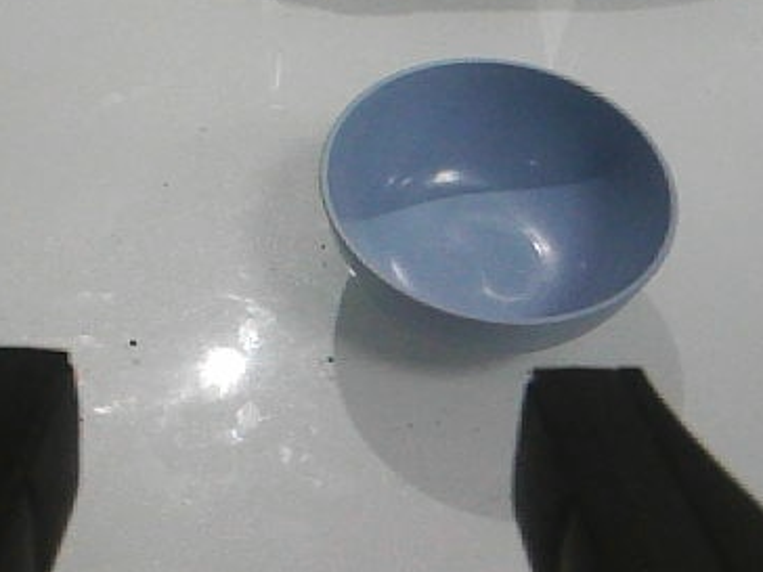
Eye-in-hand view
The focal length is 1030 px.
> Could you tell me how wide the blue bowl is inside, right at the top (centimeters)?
roughly 13 cm
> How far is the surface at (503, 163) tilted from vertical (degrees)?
roughly 41°
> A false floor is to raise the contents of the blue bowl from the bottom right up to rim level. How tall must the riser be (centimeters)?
roughly 5 cm
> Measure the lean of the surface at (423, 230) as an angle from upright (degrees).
roughly 86°
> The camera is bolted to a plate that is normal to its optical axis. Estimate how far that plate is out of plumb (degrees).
roughly 54°
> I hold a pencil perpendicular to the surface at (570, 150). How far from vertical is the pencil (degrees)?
roughly 64°
